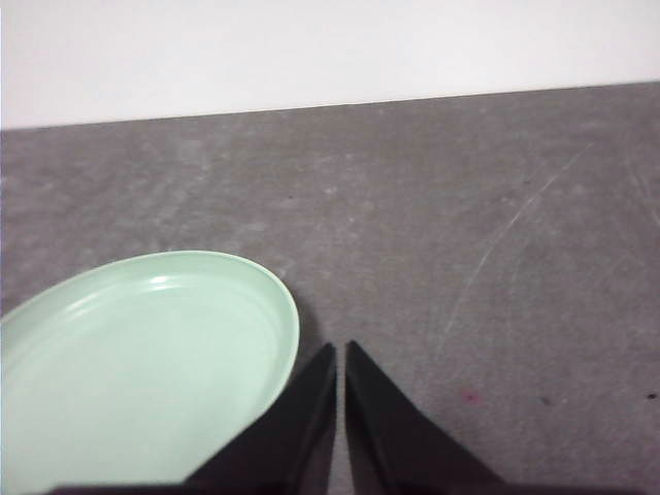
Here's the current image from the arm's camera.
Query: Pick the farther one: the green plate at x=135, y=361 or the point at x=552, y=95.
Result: point at x=552, y=95
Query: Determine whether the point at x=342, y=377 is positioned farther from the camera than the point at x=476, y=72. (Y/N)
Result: N
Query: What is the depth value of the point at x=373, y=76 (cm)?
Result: 67.0
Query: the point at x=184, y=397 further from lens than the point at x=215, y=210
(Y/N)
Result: N
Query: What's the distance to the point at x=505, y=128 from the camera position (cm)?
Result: 56.4
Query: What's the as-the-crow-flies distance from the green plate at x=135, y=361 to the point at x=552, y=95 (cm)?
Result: 61.8
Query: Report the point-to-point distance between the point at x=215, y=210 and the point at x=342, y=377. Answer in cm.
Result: 25.3
